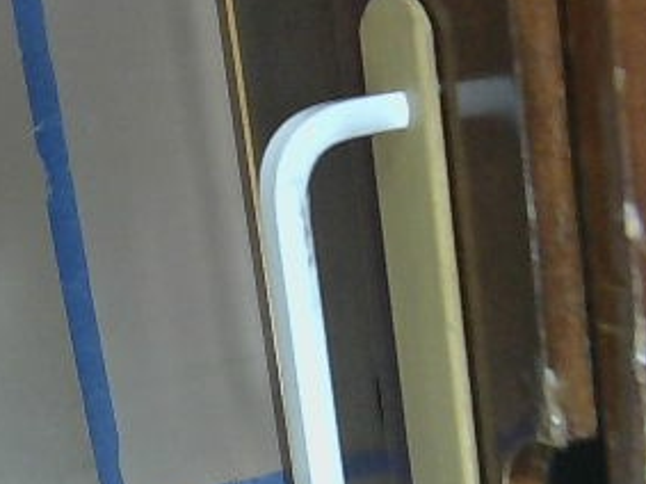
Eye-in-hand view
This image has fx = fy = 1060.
Input: camera to point <1, 352> distance pls
Output: Approximately 352 millimetres.
Input: depth of point <167, 311>
Output: Approximately 373 millimetres.
Input: What depth does the camera see point <103, 446> at?
Output: Approximately 369 millimetres.
